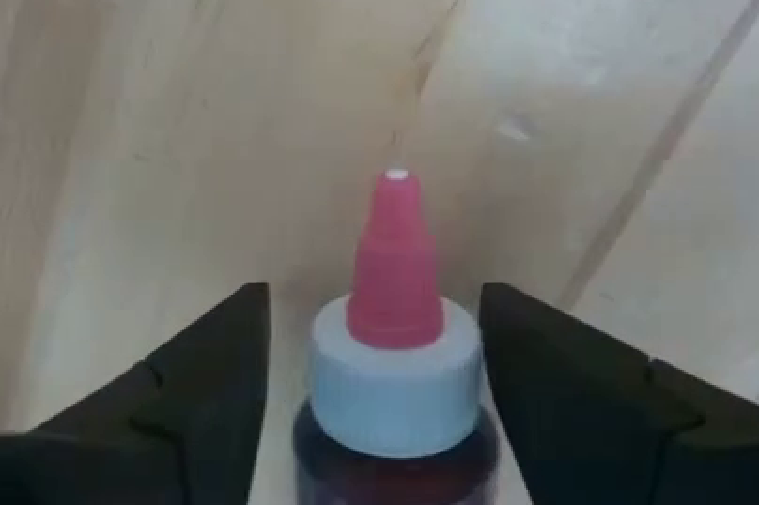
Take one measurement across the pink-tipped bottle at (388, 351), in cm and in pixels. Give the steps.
Physical size ≈ 2.5 cm
Opposite edges: (310, 351), (480, 351)
Apparent size = 480 − 310 = 170 px
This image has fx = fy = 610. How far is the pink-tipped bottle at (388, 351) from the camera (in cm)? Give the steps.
Depth = focal length × physical size / apparent size = 610 × 2.5 / 170 = 9.0 cm
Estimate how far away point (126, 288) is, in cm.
11.5
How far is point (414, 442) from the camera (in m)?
0.09
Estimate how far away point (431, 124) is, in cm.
10.3
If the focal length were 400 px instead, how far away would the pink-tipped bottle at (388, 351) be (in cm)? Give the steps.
Depth = focal length × physical size / apparent size = 400 × 2.5 / 170 = 5.9 cm
